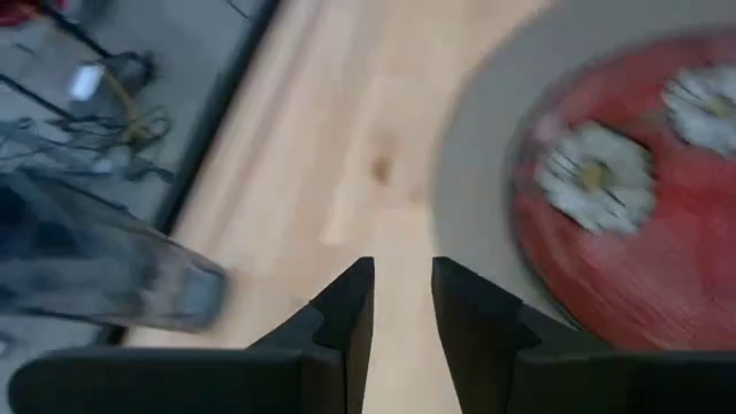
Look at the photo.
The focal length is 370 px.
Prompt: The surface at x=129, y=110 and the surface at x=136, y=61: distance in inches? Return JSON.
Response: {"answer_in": 15.6}

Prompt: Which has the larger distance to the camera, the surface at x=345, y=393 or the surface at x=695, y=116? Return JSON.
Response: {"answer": "surface at x=695, y=116"}

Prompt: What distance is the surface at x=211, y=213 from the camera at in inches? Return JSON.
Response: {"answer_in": 15.0}

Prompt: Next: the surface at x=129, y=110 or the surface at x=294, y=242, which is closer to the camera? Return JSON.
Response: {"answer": "surface at x=294, y=242"}

